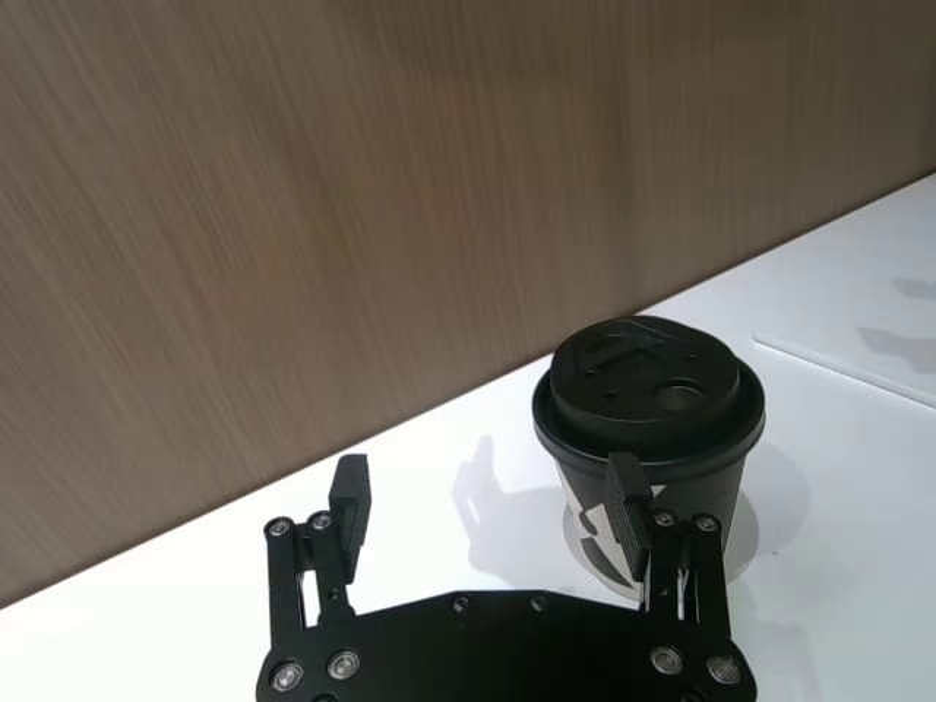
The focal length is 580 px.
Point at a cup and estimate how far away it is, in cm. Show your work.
Pixel: (651, 388)
Edges: (534, 420), (737, 487)
Size in pixels = sqrt((737 - 534)**2 + (487 - 420)**2) = 214 px
True size ~ 7.9 cm
Depth = focal length * true size / size in pixels = 580 * 7.9 / 214 = 21.4 cm
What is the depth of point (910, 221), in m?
0.540
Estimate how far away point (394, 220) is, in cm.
35.8
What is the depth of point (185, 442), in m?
0.350
